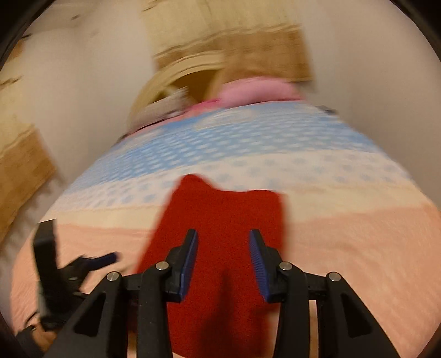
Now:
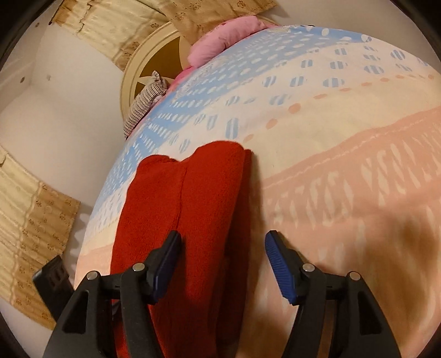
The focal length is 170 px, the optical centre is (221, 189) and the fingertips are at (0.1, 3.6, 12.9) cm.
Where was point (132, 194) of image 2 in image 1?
[176, 199]
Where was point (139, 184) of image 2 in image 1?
[184, 193]
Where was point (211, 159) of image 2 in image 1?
[263, 202]
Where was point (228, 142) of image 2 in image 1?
[278, 195]
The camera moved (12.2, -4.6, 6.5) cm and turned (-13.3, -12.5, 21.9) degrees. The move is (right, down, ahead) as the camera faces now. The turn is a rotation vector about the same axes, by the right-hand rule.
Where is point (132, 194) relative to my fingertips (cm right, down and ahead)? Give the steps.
Match in image 1: (176, 199)
Lens distortion: too large to triangulate
Depth ~ 21.7 cm
Right of the camera ~ -12.6 cm
Down from the camera ~ 0.7 cm
From the fingertips = (right, down, depth) - fingertips = (-12.6, 0.7, 21.7) - (0.1, 3.6, 12.9) = (-12.7, -2.9, 8.8) cm
Would the fingertips close on that exact spot? no
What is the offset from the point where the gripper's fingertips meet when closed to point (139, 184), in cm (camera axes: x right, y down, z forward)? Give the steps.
Match in image 1: (184, 193)
Lens distortion: too large to triangulate
Depth ~ 22.2 cm
Right of the camera ~ -11.7 cm
Down from the camera ~ -0.8 cm
From the fingertips = (right, down, depth) - fingertips = (-11.7, -0.8, 22.2) - (0.1, 3.6, 12.9) = (-11.8, -4.4, 9.3) cm
Would the fingertips close on that exact spot? no
